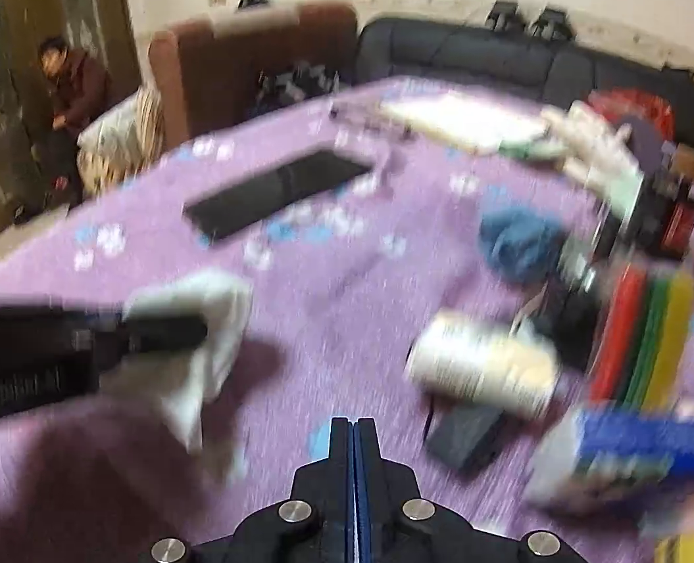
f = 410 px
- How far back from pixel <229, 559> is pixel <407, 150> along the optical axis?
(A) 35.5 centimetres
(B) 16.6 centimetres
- A
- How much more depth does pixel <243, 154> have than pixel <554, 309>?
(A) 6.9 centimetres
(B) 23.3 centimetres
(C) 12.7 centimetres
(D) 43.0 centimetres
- B
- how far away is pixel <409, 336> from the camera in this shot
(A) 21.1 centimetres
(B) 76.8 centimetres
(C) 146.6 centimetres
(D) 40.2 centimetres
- A
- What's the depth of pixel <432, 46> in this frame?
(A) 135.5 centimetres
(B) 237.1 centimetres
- A
